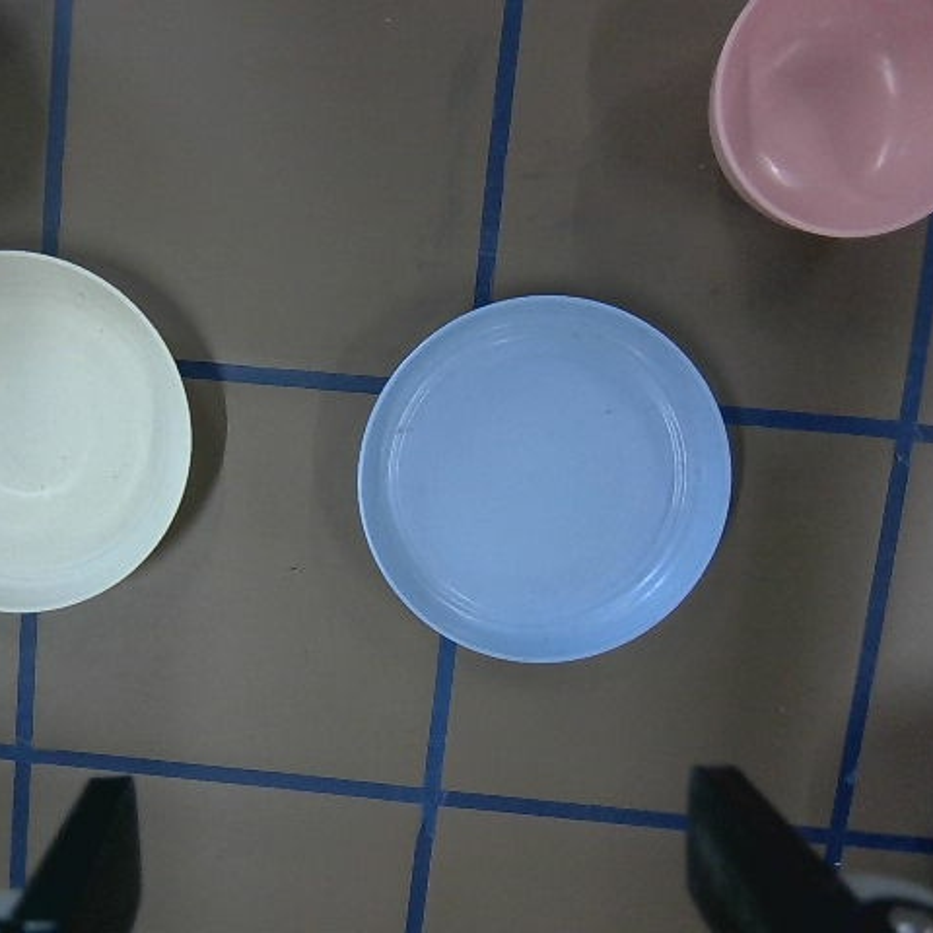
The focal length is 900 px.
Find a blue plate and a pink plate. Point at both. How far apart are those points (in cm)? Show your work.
Blue plate: at (545, 461), depth ~ 50.9 cm
Pink plate: at (834, 92), depth ~ 47.3 cm
Gap across the image ~ 24.4 cm
Depth gap = 50.9 - 47.3 = 3.6 cm
Total distance = sqrt(gap across the image**2 + depth gap**2) = sqrt(24.4**2 + 3.6**2) = 24.7 cm
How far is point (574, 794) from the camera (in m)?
0.53
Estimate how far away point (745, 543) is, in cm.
51.1
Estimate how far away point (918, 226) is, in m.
0.49
